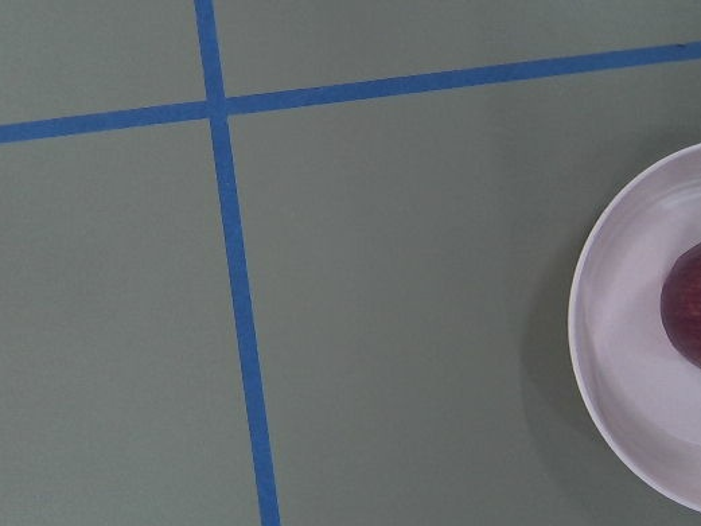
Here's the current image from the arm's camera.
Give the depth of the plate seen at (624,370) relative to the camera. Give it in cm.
34.2

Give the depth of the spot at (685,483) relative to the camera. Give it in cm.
33.0

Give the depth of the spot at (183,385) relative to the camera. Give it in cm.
34.1

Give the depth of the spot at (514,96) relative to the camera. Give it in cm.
35.1

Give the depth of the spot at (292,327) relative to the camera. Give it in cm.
34.4

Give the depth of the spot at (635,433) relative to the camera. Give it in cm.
33.6

